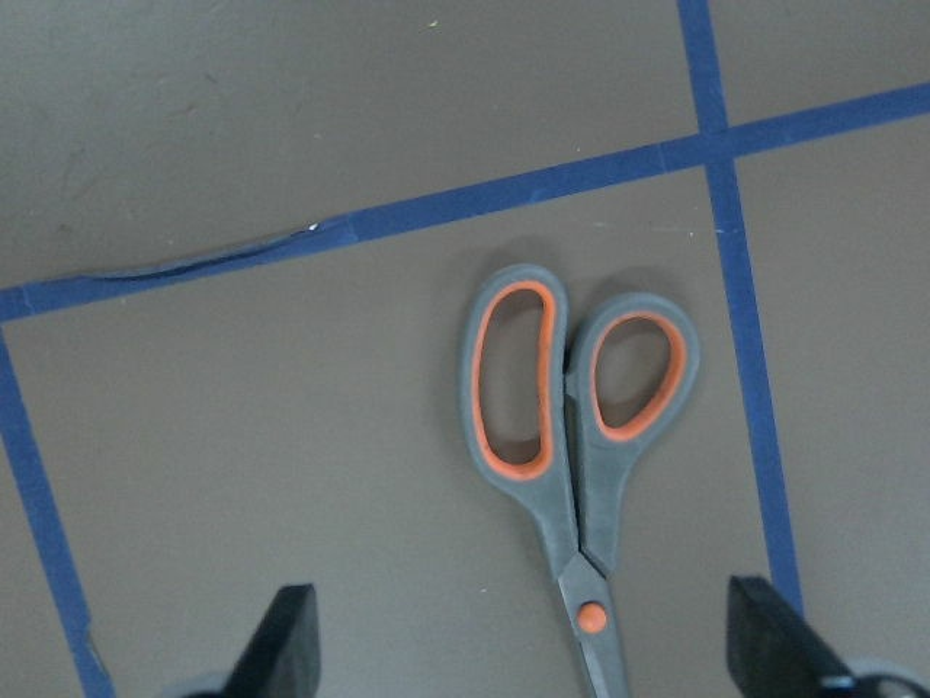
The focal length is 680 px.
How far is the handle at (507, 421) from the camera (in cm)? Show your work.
Physical size ≈ 3.3 cm
Edge pixels: (463, 424), (563, 419)
Apparent size = √((563 - 463)² + (424 - 419)²) = 100 px
Depth = focal length × physical size / apparent size = 680 × 3.3 / 100 = 22.4 cm
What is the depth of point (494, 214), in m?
0.216
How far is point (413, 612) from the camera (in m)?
0.230
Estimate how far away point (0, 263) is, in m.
0.206
